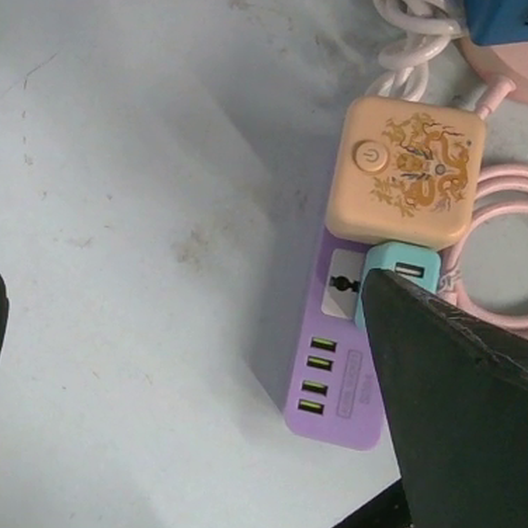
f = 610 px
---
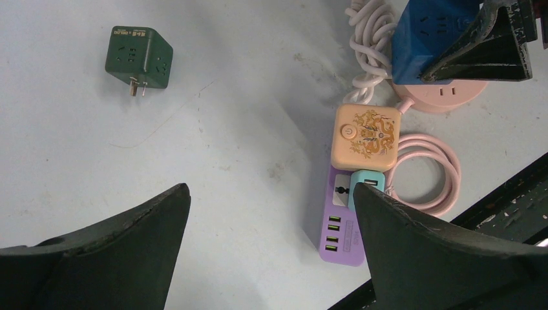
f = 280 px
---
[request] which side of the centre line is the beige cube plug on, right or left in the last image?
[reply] right
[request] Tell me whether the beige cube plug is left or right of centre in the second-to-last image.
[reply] right
